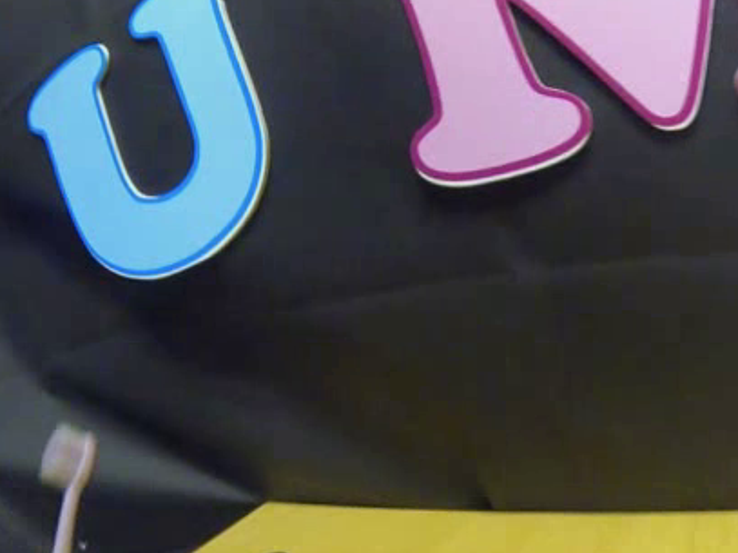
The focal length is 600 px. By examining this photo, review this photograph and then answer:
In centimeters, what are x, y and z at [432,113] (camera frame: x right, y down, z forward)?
(3.8, -12.7, 38.0)

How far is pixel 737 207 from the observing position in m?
0.305

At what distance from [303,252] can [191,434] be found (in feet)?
1.147

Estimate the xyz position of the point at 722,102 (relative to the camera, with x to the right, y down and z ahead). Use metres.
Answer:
(0.197, -0.134, 0.290)

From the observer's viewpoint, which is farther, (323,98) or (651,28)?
(323,98)

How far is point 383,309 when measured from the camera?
0.460 metres

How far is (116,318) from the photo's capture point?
0.636 meters

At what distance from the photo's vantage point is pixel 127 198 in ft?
1.749

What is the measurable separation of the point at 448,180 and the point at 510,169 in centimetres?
4.3

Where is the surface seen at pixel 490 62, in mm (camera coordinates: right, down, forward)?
(70, -161, 350)

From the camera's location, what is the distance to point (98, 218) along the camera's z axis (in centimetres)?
56.2

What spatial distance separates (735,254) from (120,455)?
0.760m

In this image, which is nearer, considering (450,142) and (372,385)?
(450,142)

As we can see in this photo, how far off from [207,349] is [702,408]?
1.522 ft

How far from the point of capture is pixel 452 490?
1.721ft

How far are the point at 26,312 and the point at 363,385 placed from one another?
1.753ft

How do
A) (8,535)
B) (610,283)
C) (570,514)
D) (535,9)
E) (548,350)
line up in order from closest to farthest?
(535,9)
(610,283)
(548,350)
(570,514)
(8,535)

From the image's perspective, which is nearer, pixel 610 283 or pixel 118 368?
pixel 610 283

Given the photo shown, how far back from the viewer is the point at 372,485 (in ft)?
1.882

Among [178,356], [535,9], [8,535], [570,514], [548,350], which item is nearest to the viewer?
[535,9]

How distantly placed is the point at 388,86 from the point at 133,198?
278 mm

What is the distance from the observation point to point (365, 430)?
53.8cm

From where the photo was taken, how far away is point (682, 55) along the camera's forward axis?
29.3cm
